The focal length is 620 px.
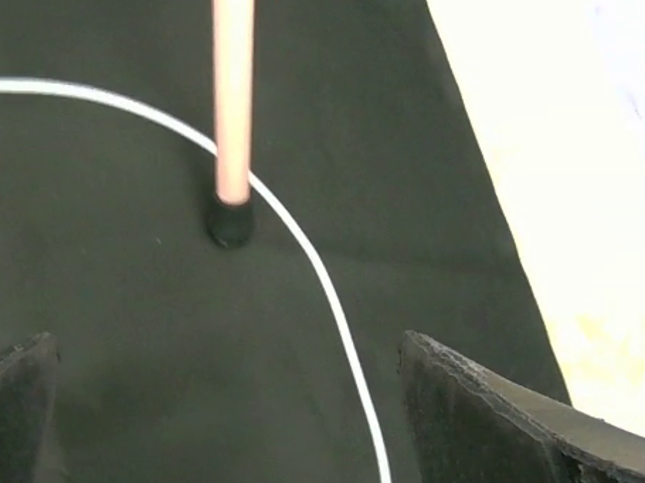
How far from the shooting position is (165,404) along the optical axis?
255 mm

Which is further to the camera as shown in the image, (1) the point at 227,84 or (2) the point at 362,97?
(2) the point at 362,97

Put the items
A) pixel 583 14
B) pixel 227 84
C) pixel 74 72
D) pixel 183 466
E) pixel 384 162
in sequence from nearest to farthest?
pixel 227 84 < pixel 183 466 < pixel 74 72 < pixel 384 162 < pixel 583 14

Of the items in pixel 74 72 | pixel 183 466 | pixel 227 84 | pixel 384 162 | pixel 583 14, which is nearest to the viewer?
pixel 227 84

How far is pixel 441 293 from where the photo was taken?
300mm

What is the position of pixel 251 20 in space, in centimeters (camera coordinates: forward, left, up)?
(20.5, 2.4, 7.3)

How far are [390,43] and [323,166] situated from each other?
0.078 metres

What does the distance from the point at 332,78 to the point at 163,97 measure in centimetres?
8.4

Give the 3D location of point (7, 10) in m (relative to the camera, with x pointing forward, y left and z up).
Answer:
(0.278, 0.149, 0.110)

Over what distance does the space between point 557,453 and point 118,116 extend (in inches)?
9.76

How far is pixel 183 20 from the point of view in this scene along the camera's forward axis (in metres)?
0.300

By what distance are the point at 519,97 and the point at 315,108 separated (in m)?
0.110

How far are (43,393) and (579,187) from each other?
0.287 meters

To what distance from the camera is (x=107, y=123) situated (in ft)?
0.910

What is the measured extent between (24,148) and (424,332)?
0.202 m

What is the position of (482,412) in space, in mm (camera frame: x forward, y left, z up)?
(105, -26, -28)

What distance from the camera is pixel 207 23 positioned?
303mm

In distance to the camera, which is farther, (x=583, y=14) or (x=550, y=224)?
(x=583, y=14)

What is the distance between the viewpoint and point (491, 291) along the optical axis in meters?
0.308

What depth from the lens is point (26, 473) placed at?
11.7 cm

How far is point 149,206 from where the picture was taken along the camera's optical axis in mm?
273

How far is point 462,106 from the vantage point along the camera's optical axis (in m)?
0.329

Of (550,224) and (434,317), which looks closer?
(434,317)
